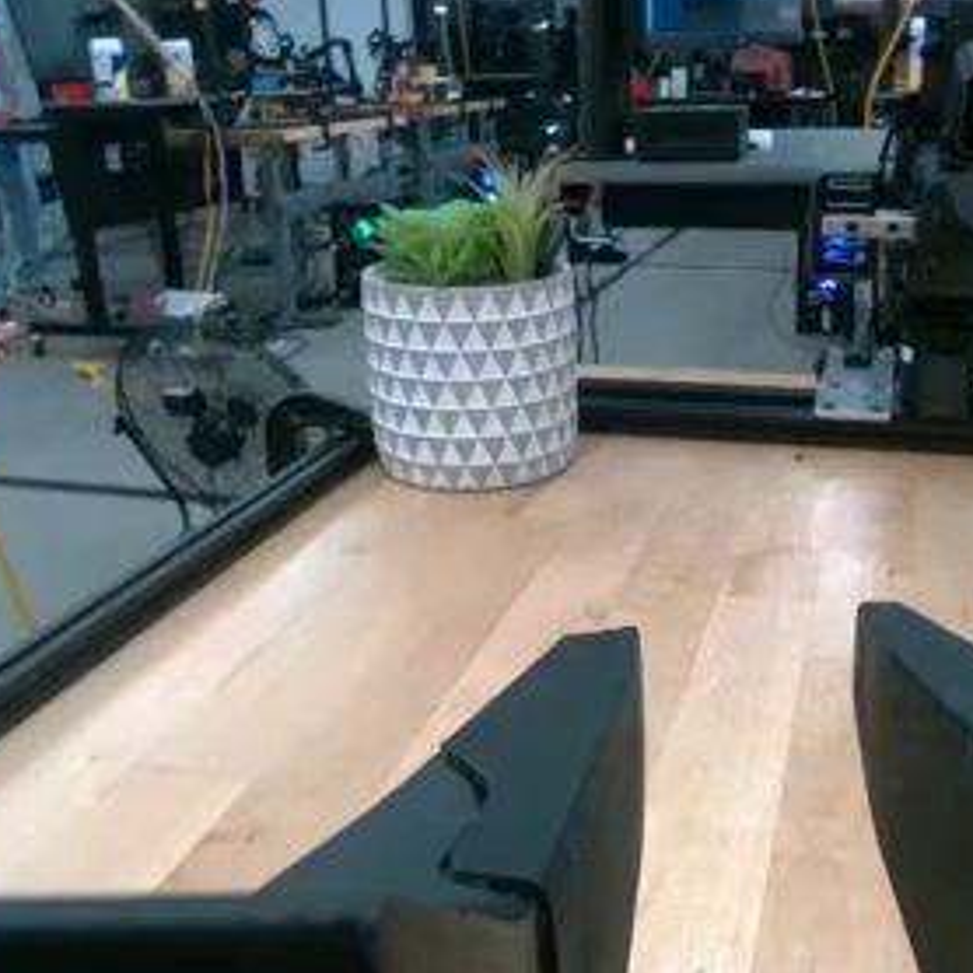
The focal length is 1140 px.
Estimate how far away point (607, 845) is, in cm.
7.8
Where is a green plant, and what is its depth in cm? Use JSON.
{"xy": [463, 243], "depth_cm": 67.7}
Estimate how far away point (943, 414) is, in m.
0.751
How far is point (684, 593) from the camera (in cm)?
55.5
